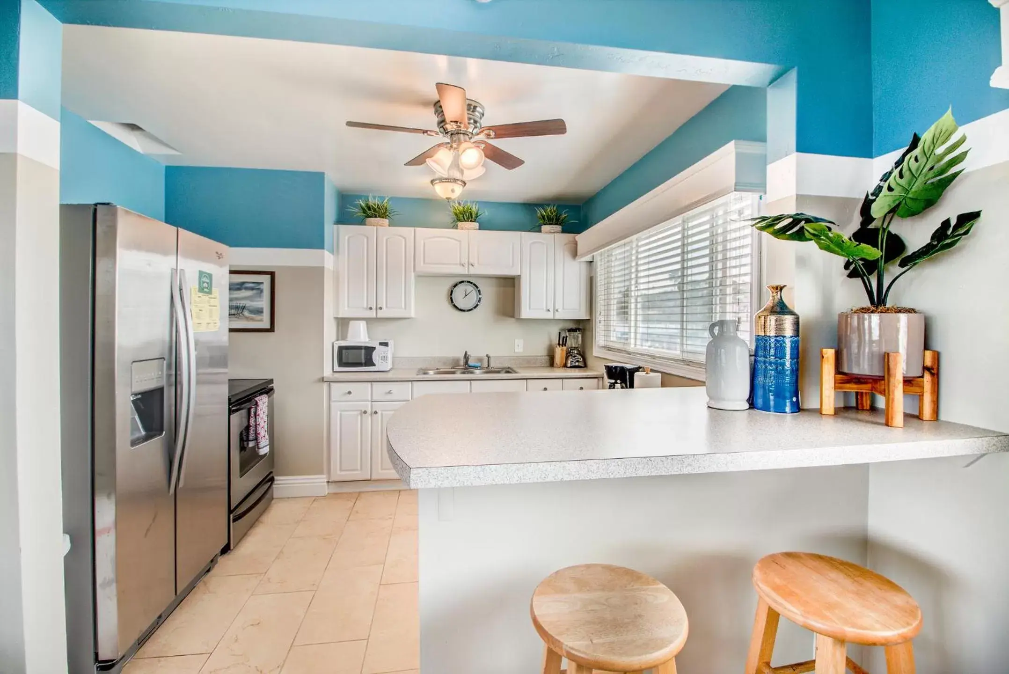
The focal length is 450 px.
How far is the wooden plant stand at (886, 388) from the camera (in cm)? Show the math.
Endpoints: (819, 387), (938, 389)
Real size ≈ 33.1 cm
Size in pixels = √((938 − 819)² + (389 − 387)²) = 119 px
Distance from the camera = focal length × real size / size in pixels = 450 × 33.1 / 119 = 125.2 cm
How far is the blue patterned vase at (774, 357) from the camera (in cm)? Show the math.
Endpoints: (775, 284), (774, 412)
Real size ≈ 39.3 cm
Size in pixels = √((775 − 774)² + (412 − 284)²) = 128 px
Distance from the camera = focal length × real size / size in pixels = 450 × 39.3 / 128 = 138.2 cm
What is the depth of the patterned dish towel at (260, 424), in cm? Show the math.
Endpoints: (259, 395), (261, 455)
Real size ≈ 39.1 cm
Size in pixels = √((261 − 259)² + (455 − 395)²) = 60 px
Distance from the camera = focal length × real size / size in pixels = 450 × 39.1 / 60 = 293.2 cm
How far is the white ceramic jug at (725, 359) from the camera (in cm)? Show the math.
Endpoints: (728, 319), (727, 410)
Real size ≈ 28.5 cm
Size in pixels = √((728 − 727)² + (410 − 319)²) = 91 px
Distance from the camera = focal length × real size / size in pixels = 450 × 28.5 / 91 = 140.9 cm
